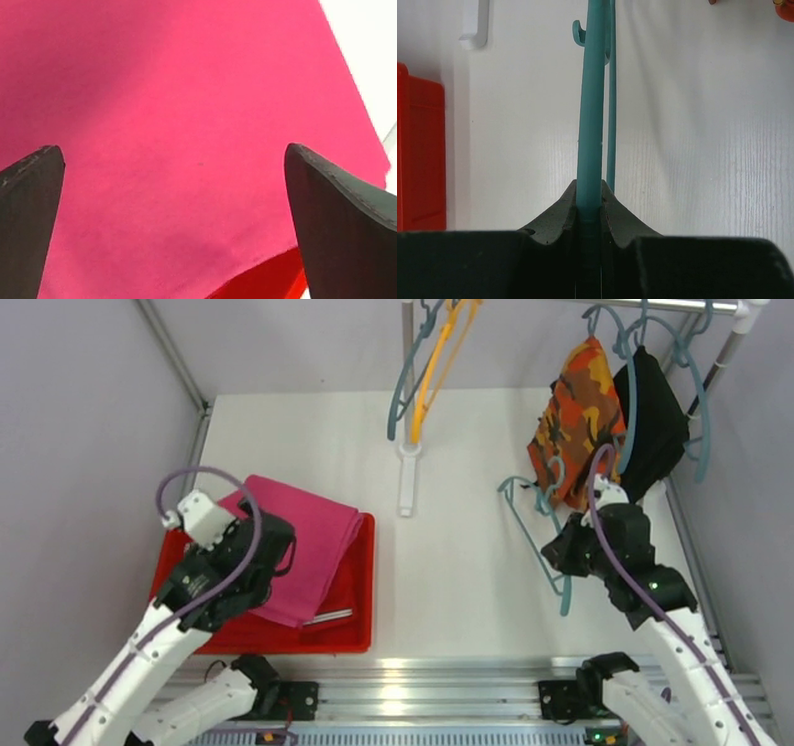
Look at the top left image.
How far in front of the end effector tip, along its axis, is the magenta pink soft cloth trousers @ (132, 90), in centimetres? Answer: about 8.8 centimetres
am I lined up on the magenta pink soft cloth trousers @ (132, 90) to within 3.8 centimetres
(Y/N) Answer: N
